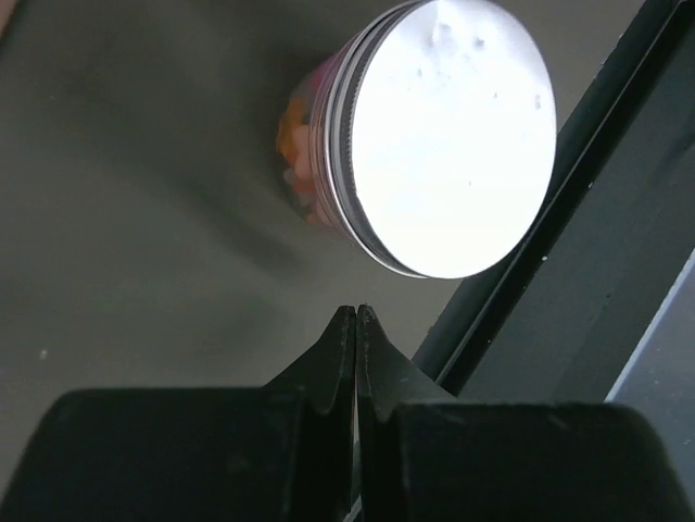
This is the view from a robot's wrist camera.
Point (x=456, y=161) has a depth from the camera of 0.127 m.
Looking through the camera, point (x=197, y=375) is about 0.176 m away.
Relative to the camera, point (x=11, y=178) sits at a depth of 0.138 m.
